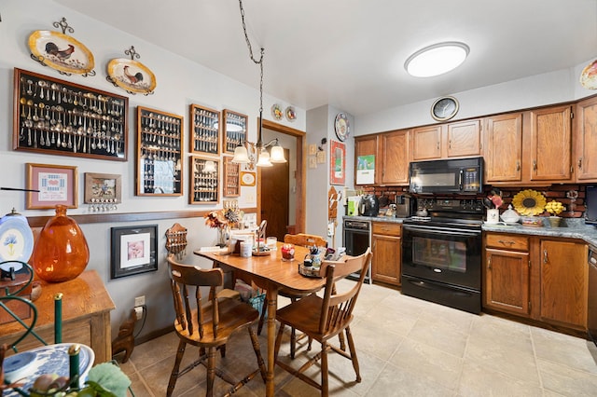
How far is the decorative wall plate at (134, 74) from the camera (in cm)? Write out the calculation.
Edges: (106, 70), (156, 83)
Actual size ≈ 41.5 cm
Apparent size = sqrt((156 - 106)^2 + (83 - 70)^2) = 52 px
Focal length ≈ 240 px
Depth = focal length * actual size / apparent size = 240 * 41.5 / 52 = 191.5 cm
